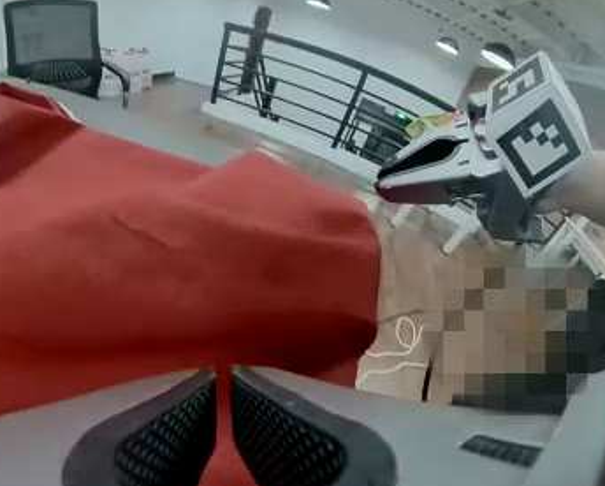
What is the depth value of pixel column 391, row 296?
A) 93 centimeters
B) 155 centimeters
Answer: B) 155 centimeters
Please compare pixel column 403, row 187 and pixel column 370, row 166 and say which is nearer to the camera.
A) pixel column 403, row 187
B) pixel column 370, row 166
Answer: A) pixel column 403, row 187
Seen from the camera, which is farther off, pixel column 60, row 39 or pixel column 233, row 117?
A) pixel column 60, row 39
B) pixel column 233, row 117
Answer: B) pixel column 233, row 117
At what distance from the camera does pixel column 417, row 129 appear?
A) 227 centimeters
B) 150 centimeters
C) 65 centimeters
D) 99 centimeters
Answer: A) 227 centimeters
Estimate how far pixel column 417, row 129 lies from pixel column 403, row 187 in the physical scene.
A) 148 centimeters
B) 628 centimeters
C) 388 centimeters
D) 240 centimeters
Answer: D) 240 centimeters
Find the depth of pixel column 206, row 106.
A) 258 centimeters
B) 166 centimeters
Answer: A) 258 centimeters
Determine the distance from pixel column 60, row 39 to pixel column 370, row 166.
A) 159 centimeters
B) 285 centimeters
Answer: B) 285 centimeters
